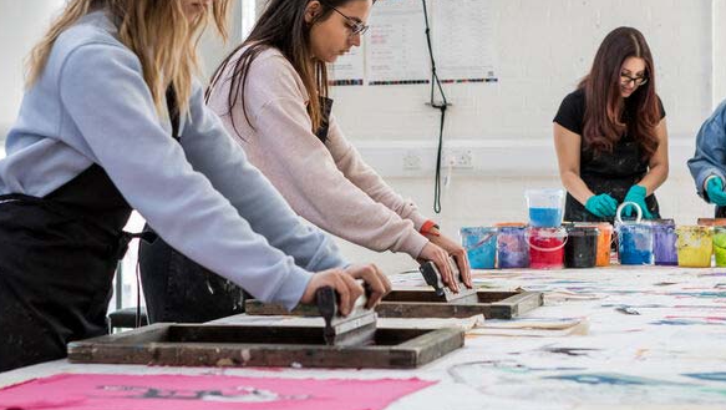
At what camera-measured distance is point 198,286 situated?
7.65 feet

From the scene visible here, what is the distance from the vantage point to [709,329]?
6.08ft

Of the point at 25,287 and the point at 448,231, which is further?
the point at 448,231

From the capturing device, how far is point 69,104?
5.36 feet

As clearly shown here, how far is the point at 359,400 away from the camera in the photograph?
123 cm

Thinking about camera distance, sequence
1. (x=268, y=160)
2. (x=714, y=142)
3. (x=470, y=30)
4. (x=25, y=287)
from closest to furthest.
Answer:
(x=25, y=287) < (x=268, y=160) < (x=714, y=142) < (x=470, y=30)

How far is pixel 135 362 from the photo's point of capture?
1.54 m

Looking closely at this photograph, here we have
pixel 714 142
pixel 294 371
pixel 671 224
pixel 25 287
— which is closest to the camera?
pixel 294 371

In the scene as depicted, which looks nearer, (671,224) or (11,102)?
(671,224)

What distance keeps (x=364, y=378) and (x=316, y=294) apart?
0.62 ft

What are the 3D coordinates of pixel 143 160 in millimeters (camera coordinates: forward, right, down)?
(1583, -285, -58)

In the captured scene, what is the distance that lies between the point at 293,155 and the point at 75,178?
767mm

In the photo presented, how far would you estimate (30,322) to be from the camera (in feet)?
5.83

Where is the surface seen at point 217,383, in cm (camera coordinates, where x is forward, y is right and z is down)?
(137, -16, 20)

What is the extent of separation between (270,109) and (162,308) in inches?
17.7

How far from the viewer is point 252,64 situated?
2474 millimetres

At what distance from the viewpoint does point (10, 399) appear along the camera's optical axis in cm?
127

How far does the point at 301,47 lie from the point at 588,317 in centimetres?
91

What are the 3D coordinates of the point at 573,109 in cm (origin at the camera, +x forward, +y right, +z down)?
(445, 77, -35)

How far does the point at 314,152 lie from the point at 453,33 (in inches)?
139

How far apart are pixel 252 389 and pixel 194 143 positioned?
28.4 inches

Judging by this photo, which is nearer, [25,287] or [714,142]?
[25,287]

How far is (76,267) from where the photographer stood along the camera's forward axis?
183 cm
